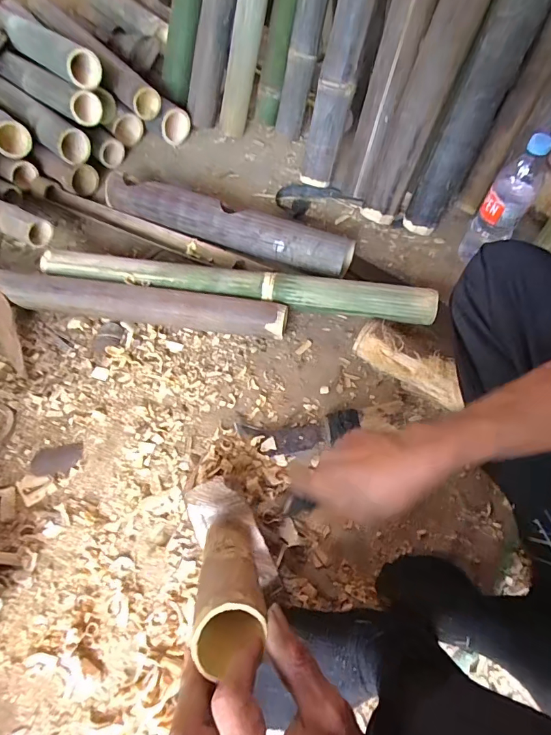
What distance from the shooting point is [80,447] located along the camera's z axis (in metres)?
0.588

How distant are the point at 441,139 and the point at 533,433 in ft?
1.907

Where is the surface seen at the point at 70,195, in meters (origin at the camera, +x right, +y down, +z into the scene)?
(-0.408, -0.343, 0.833)

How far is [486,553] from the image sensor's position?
1.722 feet

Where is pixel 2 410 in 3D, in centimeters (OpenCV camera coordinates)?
(-39.7, 6.2, 60.9)

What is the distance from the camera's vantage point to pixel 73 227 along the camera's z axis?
829 millimetres

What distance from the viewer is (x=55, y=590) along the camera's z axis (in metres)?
0.496

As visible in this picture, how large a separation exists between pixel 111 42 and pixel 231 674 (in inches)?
53.52

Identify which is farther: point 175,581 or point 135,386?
point 135,386

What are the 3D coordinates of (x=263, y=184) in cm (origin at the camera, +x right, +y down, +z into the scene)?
(-2.6, -39.8, 90.7)

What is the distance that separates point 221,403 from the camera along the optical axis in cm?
63.0

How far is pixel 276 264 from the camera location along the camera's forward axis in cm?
76.8

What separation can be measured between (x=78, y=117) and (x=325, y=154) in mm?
487

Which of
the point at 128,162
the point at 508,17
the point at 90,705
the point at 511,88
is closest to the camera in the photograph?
the point at 90,705

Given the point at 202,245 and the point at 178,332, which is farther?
the point at 202,245

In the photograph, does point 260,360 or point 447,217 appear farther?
point 447,217

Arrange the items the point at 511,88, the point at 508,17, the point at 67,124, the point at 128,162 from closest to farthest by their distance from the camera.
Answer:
1. the point at 508,17
2. the point at 511,88
3. the point at 67,124
4. the point at 128,162

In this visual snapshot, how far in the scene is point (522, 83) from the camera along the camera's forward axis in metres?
0.666

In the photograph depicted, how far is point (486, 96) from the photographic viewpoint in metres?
0.664

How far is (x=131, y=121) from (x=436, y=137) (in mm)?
642

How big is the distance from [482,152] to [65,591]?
96.0cm

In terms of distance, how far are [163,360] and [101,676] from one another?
40.6 centimetres

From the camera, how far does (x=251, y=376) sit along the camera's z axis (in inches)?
25.80
